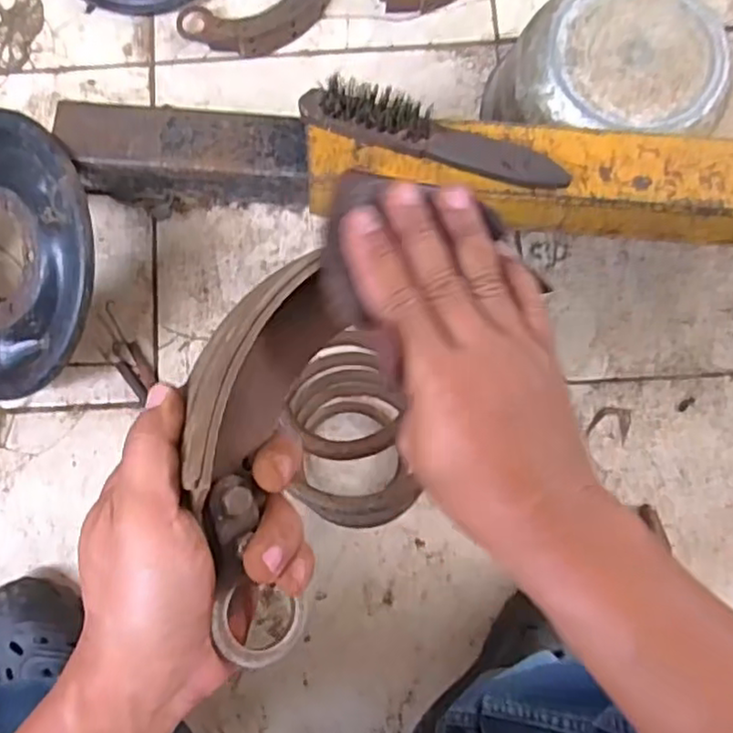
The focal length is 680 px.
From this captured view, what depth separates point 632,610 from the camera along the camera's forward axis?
0.278 meters

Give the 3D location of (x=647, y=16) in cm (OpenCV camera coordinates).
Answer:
(26.4, -33.3, 68.2)

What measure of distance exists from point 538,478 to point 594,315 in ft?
1.701

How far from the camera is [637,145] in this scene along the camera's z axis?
0.619 m

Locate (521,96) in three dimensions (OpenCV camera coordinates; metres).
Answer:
(0.150, -0.267, 0.694)

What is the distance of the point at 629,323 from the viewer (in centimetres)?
76.6

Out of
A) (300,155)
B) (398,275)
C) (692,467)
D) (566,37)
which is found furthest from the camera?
(692,467)

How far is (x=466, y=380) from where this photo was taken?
28.4cm

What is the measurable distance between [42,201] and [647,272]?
2.059ft

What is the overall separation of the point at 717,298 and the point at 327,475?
46.1 cm

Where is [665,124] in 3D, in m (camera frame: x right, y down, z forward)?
(0.276, -0.226, 0.670)

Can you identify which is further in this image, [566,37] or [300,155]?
[566,37]

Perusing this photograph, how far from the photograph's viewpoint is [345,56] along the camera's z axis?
792mm

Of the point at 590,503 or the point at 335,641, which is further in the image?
the point at 335,641

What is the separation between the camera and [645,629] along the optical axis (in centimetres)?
27.5

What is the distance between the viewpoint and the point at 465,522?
0.292 metres

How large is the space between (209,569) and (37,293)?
1.548ft

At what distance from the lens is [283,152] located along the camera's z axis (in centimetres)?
59.5

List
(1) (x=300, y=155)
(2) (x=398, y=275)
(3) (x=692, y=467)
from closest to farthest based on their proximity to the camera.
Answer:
(2) (x=398, y=275) < (1) (x=300, y=155) < (3) (x=692, y=467)

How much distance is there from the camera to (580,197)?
0.603 m

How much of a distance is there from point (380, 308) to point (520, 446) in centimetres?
8.0

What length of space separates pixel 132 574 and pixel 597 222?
53.7 cm
